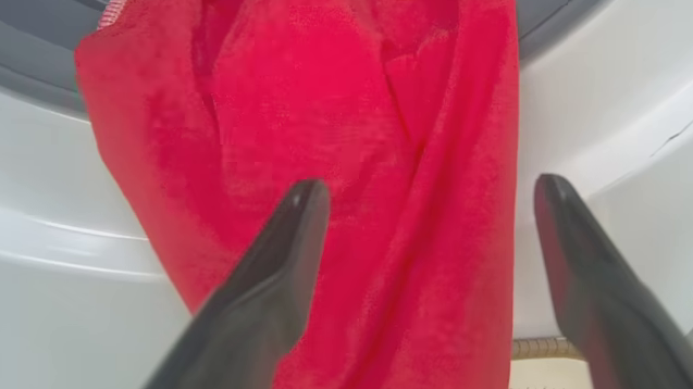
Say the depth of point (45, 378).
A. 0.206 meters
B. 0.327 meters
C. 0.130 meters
B
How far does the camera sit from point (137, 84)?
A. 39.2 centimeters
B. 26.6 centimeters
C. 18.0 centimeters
C
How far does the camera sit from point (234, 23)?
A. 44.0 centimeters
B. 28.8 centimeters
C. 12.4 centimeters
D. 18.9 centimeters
D
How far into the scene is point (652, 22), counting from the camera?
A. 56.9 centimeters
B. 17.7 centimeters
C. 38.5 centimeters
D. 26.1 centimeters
B
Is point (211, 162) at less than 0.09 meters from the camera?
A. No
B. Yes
A
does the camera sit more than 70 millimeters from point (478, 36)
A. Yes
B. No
A
